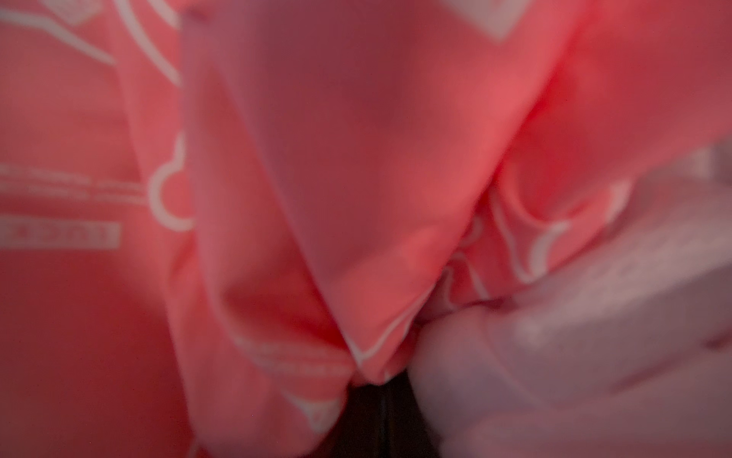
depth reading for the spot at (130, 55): 61 millimeters
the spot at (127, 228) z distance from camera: 66 millimeters
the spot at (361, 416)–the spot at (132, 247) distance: 72 millimeters
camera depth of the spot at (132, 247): 67 millimeters
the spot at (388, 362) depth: 75 millimeters
